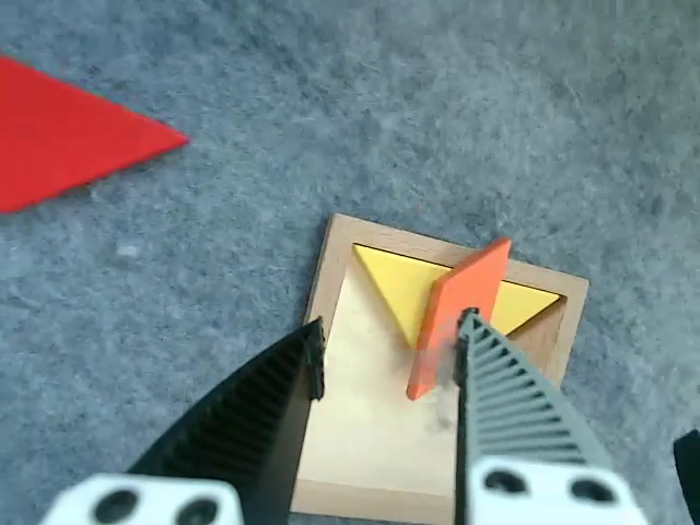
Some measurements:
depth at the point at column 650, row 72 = 8.7 in
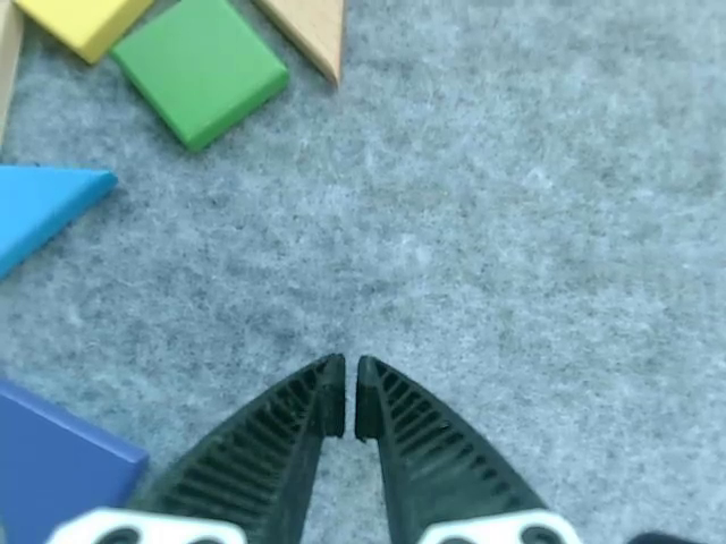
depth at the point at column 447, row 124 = 5.9 in
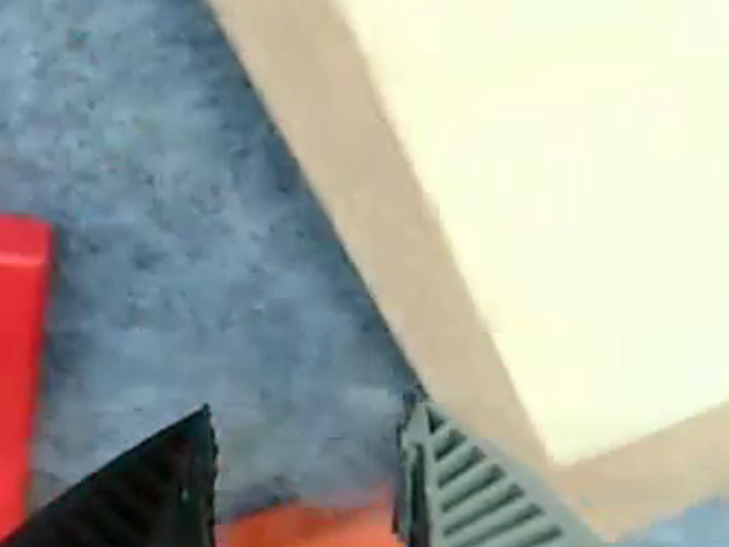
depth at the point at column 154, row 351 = 4.8 in
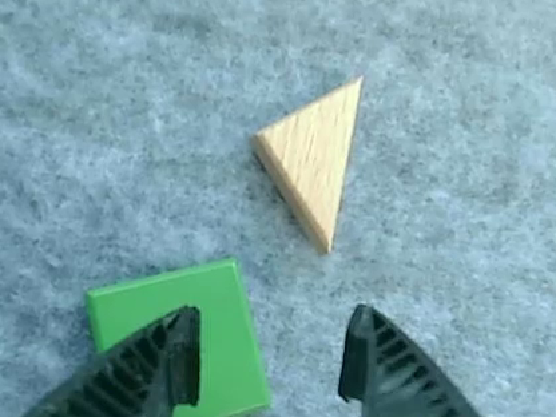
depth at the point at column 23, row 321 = 5.2 in
